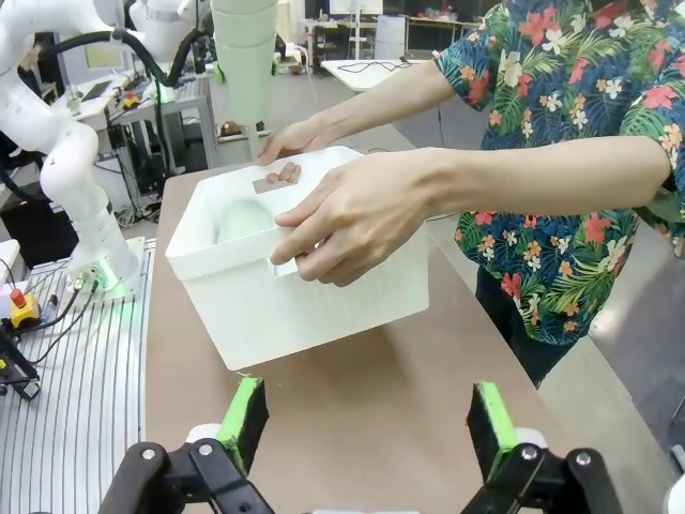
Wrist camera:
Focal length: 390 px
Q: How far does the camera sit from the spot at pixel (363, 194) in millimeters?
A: About 303 millimetres from the camera.
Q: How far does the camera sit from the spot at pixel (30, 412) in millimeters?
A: About 613 millimetres from the camera.
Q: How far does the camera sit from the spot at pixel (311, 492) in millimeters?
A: About 446 millimetres from the camera.
